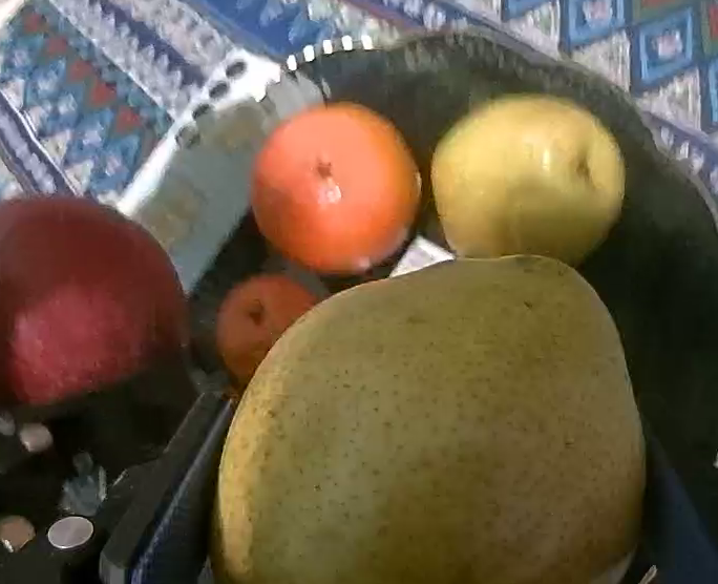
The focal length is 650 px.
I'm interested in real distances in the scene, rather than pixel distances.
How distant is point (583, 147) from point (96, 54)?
0.330 m

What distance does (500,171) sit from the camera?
19.8 centimetres

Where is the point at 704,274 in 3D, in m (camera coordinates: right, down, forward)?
(0.106, -0.004, 0.179)

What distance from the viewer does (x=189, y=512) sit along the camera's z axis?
3.53 inches

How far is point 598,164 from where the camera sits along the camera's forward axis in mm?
188

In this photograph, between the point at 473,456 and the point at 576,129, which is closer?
the point at 473,456

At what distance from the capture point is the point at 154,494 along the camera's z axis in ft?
0.283

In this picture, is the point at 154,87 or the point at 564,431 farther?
the point at 154,87

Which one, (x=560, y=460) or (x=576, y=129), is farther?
(x=576, y=129)

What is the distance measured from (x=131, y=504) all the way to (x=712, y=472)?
8.4cm

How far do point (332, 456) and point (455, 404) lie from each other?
1.7cm

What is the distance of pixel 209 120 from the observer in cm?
32.4

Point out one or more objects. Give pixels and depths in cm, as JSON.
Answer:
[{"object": "big green-yellow pear", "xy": [430, 475], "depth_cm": 8.0}]

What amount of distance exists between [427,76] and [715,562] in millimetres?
221

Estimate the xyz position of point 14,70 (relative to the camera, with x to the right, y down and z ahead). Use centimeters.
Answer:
(-25.1, -15.1, 39.8)

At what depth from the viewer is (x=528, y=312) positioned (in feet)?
0.310

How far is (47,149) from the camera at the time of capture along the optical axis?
0.372 metres

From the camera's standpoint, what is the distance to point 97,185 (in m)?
0.351
